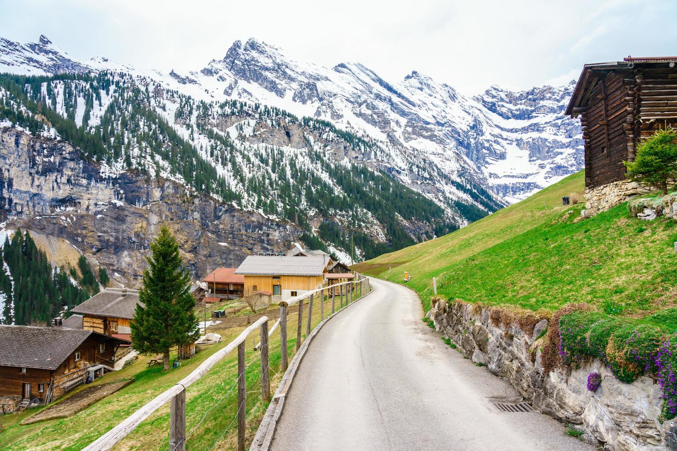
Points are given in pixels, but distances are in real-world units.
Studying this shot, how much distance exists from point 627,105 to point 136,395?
37815mm

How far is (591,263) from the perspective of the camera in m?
11.9

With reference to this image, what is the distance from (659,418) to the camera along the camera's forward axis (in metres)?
4.77

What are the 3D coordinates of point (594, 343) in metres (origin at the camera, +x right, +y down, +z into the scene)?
(4.72, 2.17, 6.16)

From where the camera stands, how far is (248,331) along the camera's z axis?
21.8 ft

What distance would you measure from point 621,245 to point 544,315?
250 inches

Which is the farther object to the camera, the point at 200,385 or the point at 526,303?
the point at 200,385

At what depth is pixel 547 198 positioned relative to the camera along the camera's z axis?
53.8 metres

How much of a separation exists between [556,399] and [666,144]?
15.9 metres

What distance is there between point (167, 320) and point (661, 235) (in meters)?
37.9

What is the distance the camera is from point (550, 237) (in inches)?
727

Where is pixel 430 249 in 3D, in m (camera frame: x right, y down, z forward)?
(20.40, 5.27, 74.00)

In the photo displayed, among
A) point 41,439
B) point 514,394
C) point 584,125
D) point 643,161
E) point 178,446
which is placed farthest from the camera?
point 584,125

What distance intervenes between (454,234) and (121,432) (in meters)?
78.4

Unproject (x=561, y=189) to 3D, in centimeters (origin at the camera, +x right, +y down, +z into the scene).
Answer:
(3655, -593, 5472)

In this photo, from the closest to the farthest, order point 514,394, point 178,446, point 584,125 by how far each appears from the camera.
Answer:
point 178,446
point 514,394
point 584,125

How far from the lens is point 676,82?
19.2 m

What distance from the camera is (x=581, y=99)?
24.6m

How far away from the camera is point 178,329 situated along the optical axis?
1326 inches

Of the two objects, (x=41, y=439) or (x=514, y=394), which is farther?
(x=41, y=439)

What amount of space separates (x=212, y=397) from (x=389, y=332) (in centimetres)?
836

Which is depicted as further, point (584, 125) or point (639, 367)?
point (584, 125)

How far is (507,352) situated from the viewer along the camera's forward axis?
9.55m
